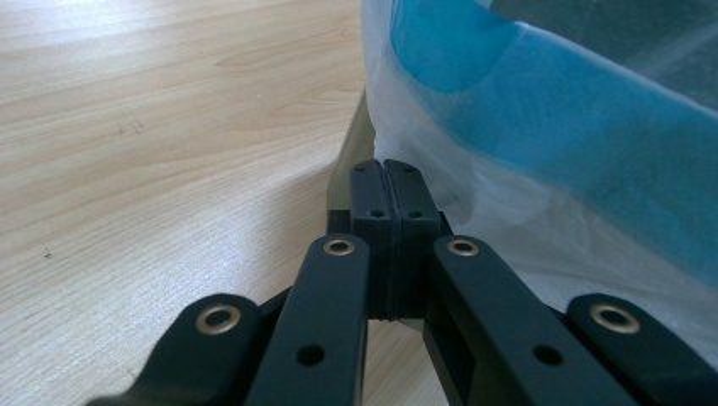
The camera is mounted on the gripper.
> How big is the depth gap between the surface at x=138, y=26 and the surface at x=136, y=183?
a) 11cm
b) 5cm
b) 5cm
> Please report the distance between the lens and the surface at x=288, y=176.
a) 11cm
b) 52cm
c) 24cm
c) 24cm
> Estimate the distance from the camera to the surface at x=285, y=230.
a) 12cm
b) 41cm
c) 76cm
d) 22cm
d) 22cm
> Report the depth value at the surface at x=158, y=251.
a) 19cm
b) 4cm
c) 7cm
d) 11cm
a) 19cm
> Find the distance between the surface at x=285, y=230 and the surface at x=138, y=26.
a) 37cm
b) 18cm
b) 18cm
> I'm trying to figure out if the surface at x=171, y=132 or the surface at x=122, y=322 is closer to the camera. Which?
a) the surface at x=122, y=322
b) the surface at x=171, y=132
a) the surface at x=122, y=322
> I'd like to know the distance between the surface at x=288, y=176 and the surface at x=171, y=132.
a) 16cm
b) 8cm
b) 8cm
